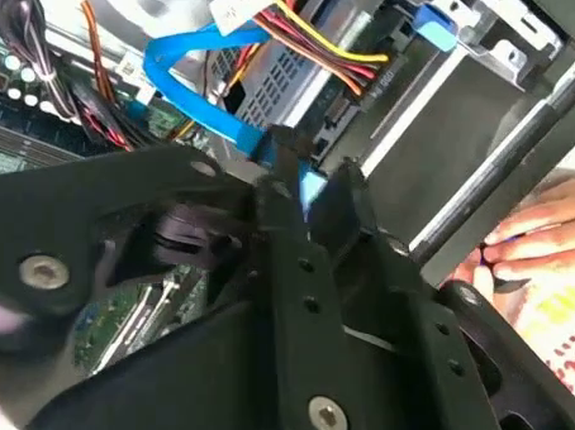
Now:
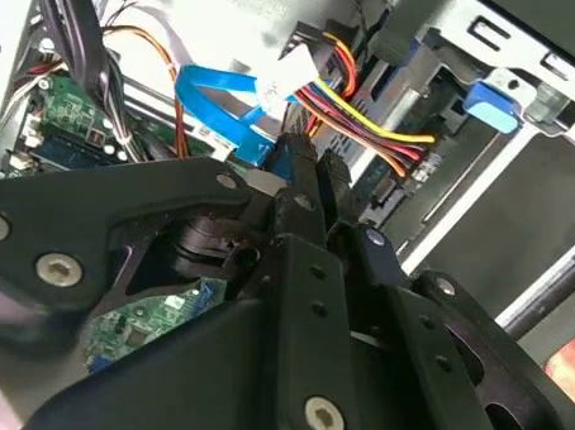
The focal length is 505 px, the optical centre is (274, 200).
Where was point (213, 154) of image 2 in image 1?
[138, 94]
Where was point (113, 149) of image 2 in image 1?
[19, 94]
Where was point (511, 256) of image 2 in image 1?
[432, 170]
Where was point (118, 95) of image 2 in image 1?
[40, 26]
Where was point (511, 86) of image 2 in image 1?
[452, 8]
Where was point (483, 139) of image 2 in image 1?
[423, 59]
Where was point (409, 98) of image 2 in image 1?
[362, 20]
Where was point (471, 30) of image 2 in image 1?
out of view
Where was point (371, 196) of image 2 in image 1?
[325, 117]
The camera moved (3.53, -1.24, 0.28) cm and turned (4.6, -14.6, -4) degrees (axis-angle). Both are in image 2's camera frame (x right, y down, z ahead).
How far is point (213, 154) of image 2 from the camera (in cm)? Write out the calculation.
Same point in image 1: (138, 94)
Lens distortion: small
With the camera's turn undone = (138, 94) rotated by (-4.6, 14.6, 4) degrees = (277, 134)
Disparity in x = 277 − 213 = 64 px
Pixels from centre = 277 − 274 = 3 px
Depth = (focal length × move right − pixels from centre × move ahead) / disparity = (505 × 3.53 − 3 × 0.28) / 64 = (1782.65 − 0.84) / 64 = 1781.81 / 64 = 27.8 cm
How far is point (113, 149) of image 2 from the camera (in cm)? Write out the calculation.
Same point in image 1: (19, 94)
Lens distortion: small
With the camera's turn undone = (19, 94) rotated by (-4.6, 14.6, 4) degrees = (173, 131)
Disparity in x = 173 − 113 = 60 px
Pixels from centre = 173 − 274 = -101 px
Depth = (focal length × move right − pixels from centre × move ahead) / disparity = (505 × 3.53 − (-101) × 0.28) / 60 = (1782.65 − (-28.28)) / 60 = 1810.93 / 60 = 30.2 cm
